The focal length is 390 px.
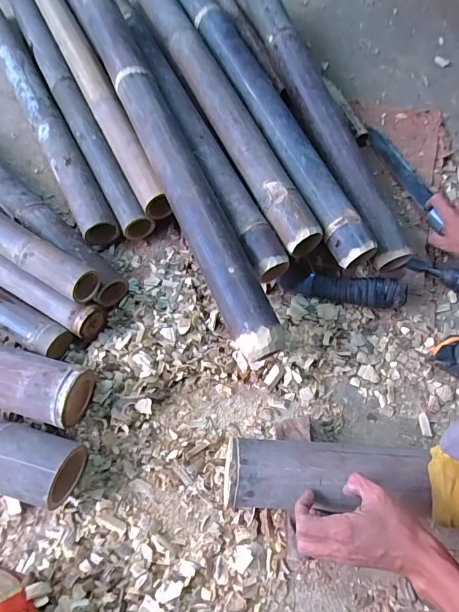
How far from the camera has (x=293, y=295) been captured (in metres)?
0.60

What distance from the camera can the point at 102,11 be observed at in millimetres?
655

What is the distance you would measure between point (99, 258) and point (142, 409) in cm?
22.9

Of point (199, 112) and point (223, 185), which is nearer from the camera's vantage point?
point (223, 185)

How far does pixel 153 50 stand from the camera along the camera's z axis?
68.6cm

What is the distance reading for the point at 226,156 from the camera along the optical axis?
603 millimetres

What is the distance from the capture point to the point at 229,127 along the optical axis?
23.79 inches

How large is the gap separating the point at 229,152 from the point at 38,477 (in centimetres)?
50.1

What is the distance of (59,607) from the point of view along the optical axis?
47.7cm

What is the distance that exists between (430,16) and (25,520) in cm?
114.5

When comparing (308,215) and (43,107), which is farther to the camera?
(43,107)

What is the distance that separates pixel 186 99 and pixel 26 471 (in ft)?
1.90

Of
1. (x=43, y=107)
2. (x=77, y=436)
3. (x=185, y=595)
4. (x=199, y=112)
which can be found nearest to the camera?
(x=185, y=595)

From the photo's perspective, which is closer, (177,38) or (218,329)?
(218,329)

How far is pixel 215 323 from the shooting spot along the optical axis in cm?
58.9

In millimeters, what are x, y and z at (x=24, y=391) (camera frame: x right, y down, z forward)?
(-243, 104, 501)

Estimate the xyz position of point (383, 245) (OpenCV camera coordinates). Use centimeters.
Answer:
(22.7, -8.9, 55.5)

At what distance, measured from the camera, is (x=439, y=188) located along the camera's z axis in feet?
2.11

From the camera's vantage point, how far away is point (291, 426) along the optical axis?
1.645ft

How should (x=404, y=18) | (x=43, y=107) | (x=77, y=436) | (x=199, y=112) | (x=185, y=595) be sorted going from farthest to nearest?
1. (x=404, y=18)
2. (x=43, y=107)
3. (x=199, y=112)
4. (x=77, y=436)
5. (x=185, y=595)

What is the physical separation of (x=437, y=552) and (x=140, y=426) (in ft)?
1.23

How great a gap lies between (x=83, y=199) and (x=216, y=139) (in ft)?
0.74

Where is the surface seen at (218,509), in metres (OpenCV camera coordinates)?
(-0.011, 0.263, 0.508)
